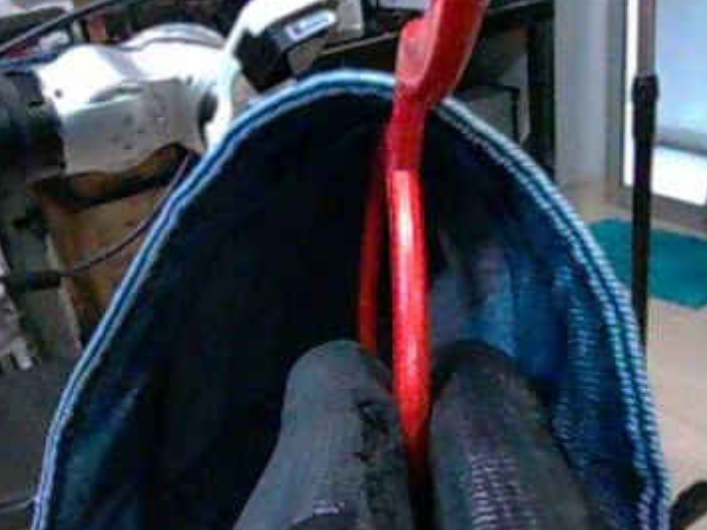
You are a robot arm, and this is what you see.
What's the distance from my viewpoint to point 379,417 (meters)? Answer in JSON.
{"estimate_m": 0.074}

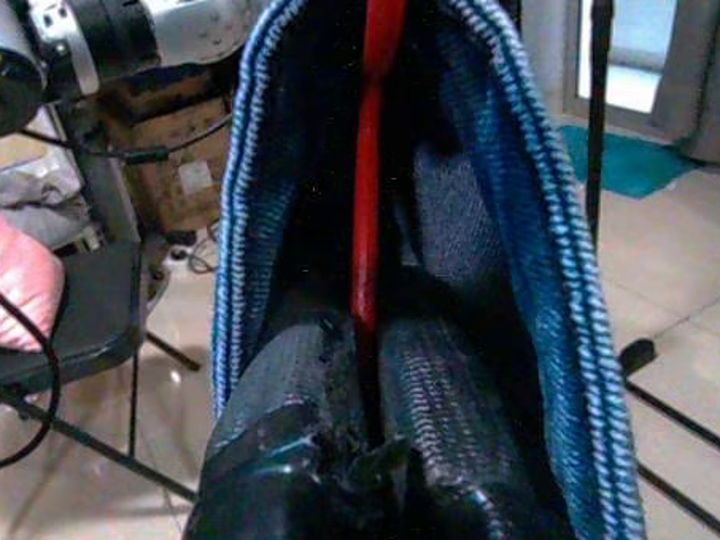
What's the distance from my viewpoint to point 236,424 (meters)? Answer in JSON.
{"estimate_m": 0.062}

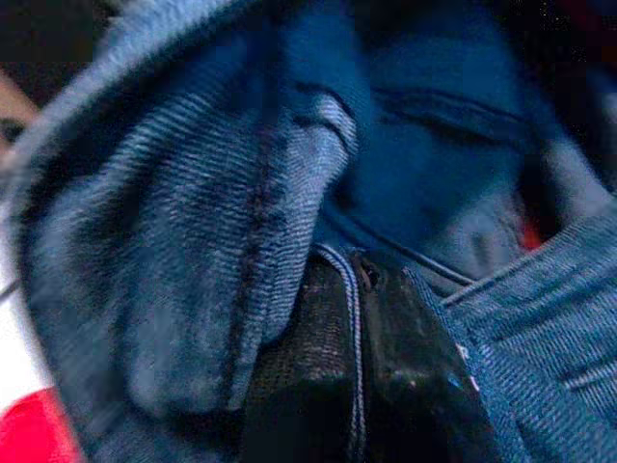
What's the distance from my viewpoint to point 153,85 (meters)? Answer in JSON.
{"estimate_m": 0.057}

